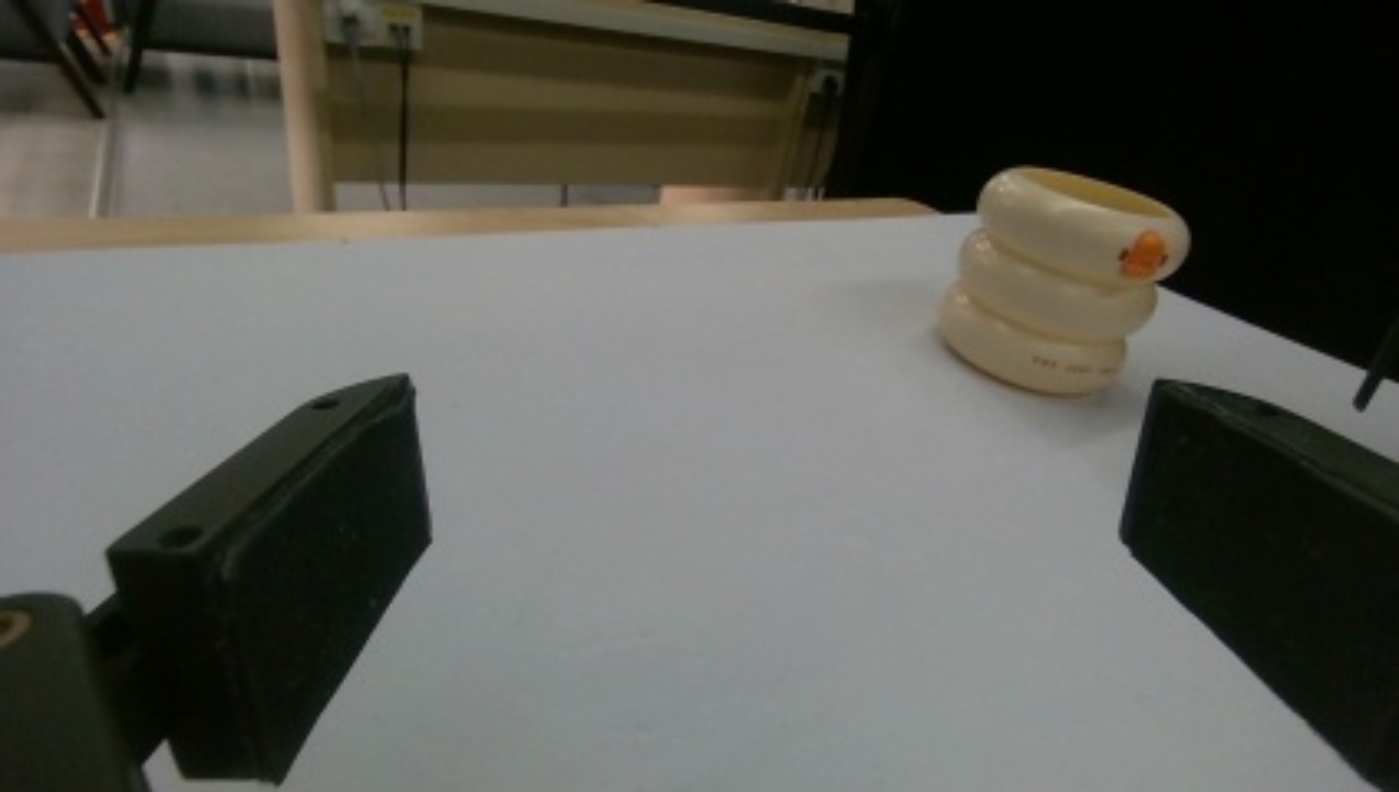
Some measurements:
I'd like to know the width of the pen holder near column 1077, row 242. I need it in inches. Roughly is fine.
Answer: 4
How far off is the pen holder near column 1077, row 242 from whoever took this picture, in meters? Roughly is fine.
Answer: 0.34
